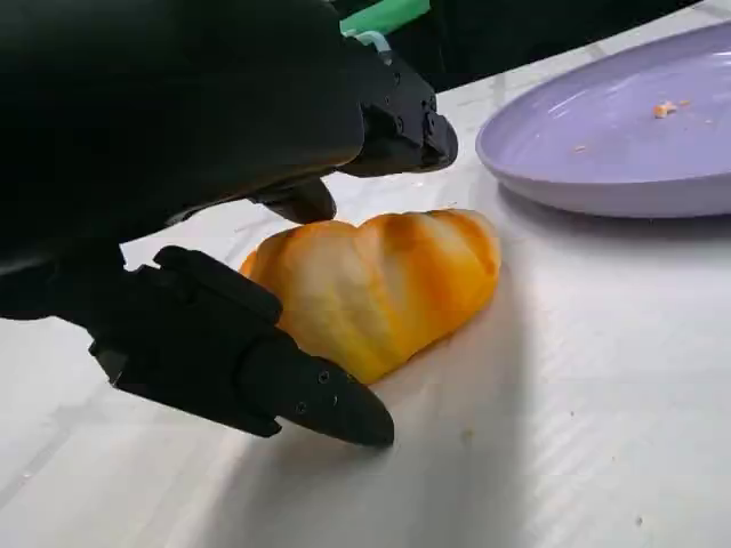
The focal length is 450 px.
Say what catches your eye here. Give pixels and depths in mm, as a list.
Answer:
- bread (377, 287): 142 mm

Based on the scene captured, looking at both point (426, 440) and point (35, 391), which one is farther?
point (35, 391)

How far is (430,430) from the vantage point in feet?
0.43

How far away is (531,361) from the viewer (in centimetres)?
13.9

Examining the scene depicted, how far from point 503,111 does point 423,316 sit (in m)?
0.17

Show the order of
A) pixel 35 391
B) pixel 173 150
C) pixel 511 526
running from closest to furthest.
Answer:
pixel 173 150, pixel 511 526, pixel 35 391

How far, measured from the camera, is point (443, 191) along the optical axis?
277 mm

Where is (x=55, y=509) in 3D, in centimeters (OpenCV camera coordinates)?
(-11.6, 8.7, 16.4)

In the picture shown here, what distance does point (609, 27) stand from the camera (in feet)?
2.22

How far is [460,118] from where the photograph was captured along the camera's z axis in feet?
1.31

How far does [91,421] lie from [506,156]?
248 mm

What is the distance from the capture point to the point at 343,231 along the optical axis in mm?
150

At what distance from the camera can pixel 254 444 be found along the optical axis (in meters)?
0.15

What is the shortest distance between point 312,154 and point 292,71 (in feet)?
0.04

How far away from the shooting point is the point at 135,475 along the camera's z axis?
6.41 inches

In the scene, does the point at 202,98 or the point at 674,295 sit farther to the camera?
the point at 674,295

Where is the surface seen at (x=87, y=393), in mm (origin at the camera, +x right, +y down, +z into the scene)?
(-146, 61, 229)
